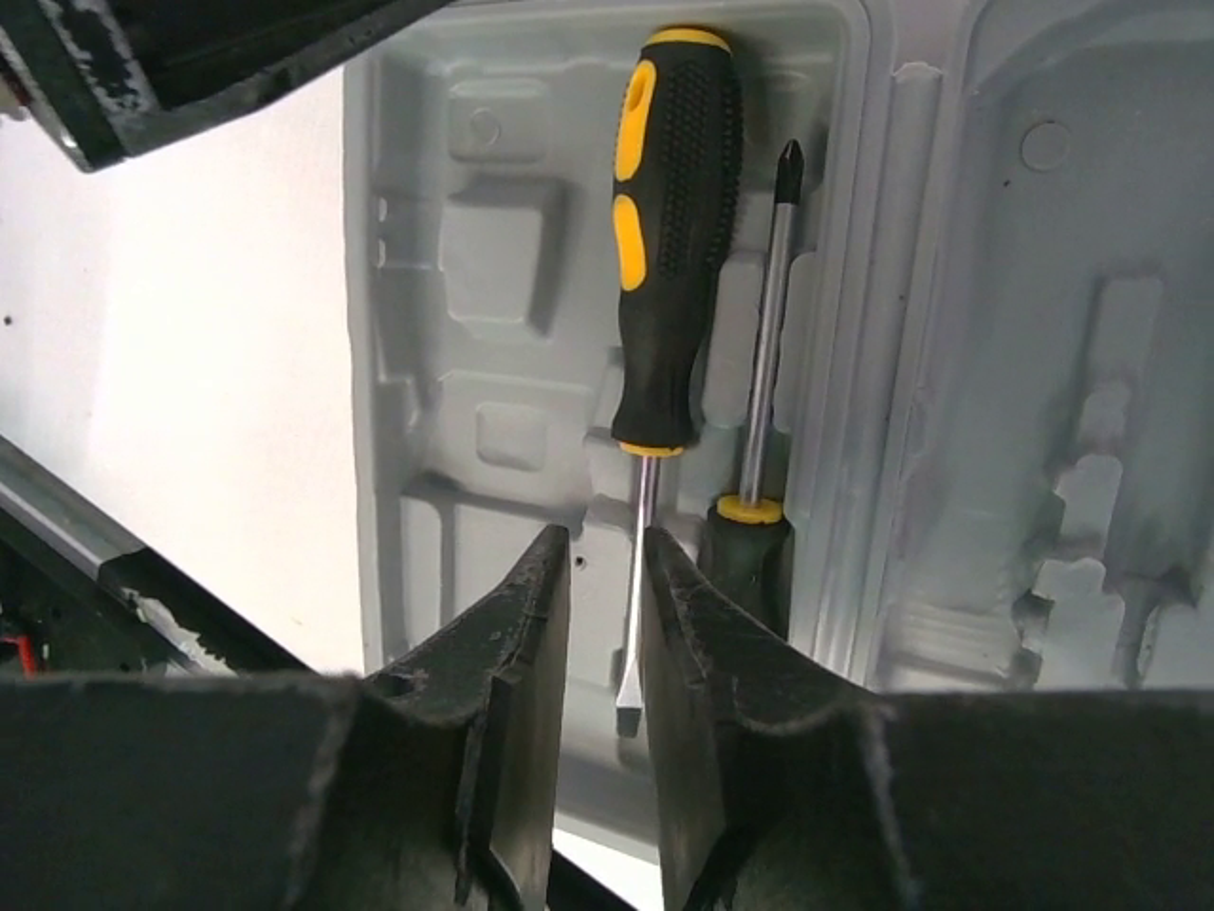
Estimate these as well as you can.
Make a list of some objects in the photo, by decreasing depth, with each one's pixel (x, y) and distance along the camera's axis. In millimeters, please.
1. black and yellow screwdriver: [746, 532], 159 mm
2. gray plastic tool case: [994, 412], 150 mm
3. black and yellow screwdriver: [678, 160], 143 mm

